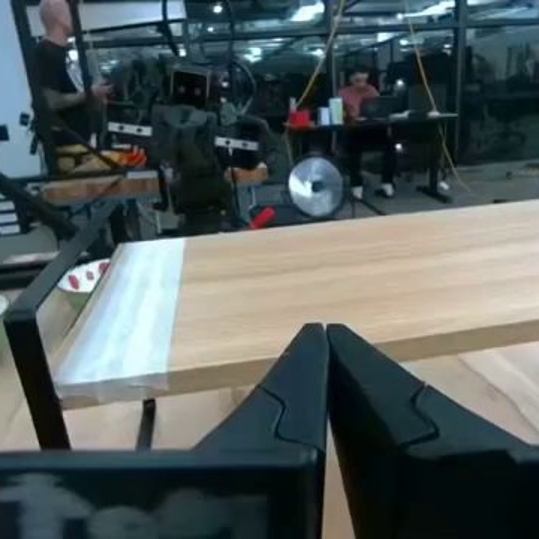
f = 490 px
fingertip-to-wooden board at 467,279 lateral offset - 3 inches right
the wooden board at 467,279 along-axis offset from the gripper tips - 6 inches
